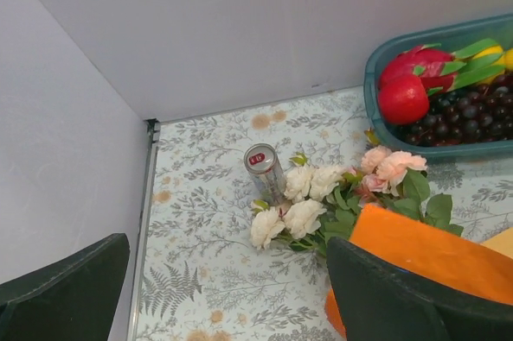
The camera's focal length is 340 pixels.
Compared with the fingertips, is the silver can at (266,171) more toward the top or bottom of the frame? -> top
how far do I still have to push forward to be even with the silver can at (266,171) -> 11.1 inches
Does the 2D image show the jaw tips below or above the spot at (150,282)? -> above
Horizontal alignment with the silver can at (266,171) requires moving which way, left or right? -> right
